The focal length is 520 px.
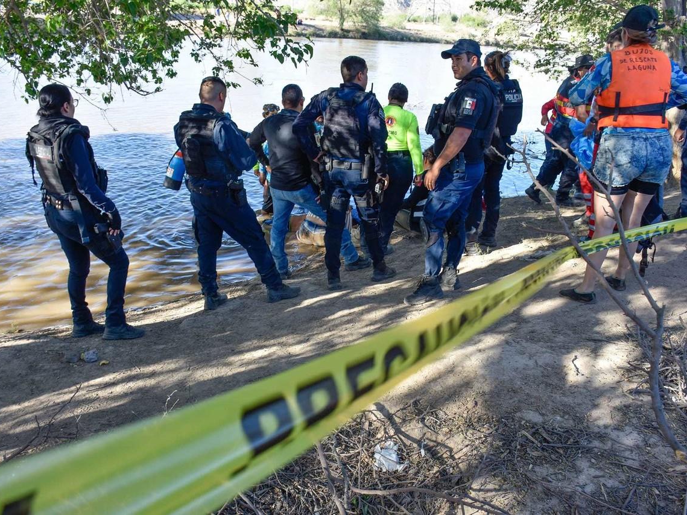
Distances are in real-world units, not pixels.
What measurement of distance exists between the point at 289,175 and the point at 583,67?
3.65m

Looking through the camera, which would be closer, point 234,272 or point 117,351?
point 117,351

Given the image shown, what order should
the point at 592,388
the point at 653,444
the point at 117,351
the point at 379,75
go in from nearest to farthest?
the point at 653,444 < the point at 592,388 < the point at 117,351 < the point at 379,75

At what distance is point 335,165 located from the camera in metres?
4.66

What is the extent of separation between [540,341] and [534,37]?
24.6ft

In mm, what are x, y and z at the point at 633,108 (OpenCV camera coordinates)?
(1845, -952, 3269)

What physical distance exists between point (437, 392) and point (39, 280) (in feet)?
19.9

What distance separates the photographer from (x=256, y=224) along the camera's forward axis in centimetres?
472

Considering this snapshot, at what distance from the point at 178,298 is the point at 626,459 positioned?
17.1 ft

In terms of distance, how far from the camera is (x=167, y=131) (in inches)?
602

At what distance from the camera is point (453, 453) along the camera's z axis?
7.87ft

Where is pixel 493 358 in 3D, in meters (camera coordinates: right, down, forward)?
(0.89, 0.60, 3.08)

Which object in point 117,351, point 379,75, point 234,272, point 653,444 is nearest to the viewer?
point 653,444

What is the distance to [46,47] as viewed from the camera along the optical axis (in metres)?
5.27

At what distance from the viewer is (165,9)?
15.9ft

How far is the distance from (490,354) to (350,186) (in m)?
2.14

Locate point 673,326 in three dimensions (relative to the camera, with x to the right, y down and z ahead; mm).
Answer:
(2116, 443, 3282)

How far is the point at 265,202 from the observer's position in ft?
28.7

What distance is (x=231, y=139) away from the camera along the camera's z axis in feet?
13.7

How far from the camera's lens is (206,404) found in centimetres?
100

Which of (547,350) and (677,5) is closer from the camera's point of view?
(547,350)

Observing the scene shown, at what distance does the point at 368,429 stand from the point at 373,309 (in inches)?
79.0

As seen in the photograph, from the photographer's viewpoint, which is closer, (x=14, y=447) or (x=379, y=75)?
(x=14, y=447)
